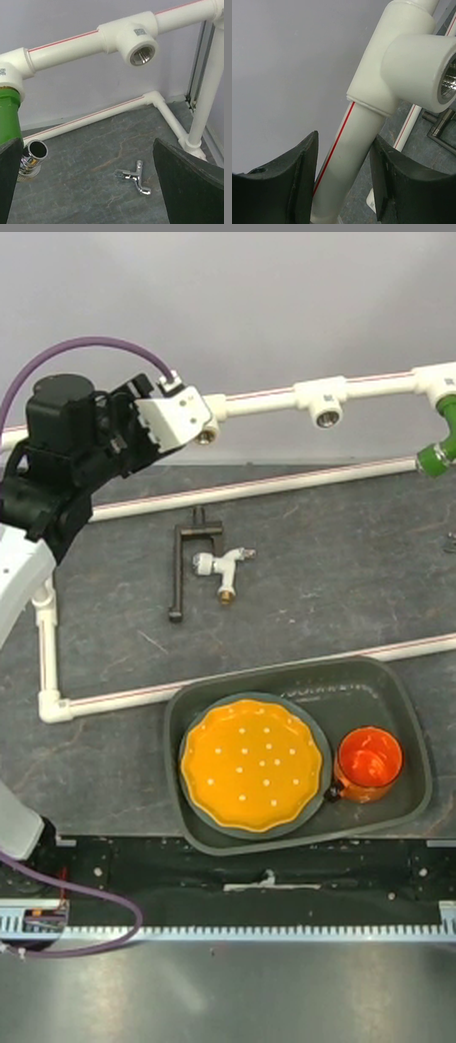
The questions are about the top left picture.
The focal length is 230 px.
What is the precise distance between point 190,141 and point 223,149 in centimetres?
13.0

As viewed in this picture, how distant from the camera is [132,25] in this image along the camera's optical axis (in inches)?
9.61

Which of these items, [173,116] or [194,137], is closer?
[194,137]

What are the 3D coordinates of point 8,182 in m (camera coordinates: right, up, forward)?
(-0.055, -0.038, 0.119)

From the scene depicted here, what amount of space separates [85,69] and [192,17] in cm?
36.2

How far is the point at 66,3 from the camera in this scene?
0.461m

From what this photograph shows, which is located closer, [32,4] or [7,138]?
[7,138]

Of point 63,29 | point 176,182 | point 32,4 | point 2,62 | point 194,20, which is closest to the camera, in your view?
point 176,182

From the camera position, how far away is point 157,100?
67.0 centimetres

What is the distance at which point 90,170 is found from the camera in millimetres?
577

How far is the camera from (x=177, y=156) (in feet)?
0.374

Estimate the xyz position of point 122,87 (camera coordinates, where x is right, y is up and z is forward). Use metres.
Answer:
(0.029, 0.069, 0.666)

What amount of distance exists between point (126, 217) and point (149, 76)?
1.200 feet

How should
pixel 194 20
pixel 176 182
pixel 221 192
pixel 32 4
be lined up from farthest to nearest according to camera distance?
pixel 32 4
pixel 194 20
pixel 176 182
pixel 221 192

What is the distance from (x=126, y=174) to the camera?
21.41 inches

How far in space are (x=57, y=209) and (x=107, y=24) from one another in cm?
43.4

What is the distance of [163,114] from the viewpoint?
0.650 metres

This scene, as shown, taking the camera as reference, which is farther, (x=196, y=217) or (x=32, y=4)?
(x=32, y=4)

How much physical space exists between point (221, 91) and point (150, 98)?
0.183 metres

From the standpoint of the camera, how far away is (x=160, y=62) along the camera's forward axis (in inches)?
24.45

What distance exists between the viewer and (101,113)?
0.666 metres

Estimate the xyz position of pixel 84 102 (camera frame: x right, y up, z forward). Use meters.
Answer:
(-0.081, 0.028, 0.681)
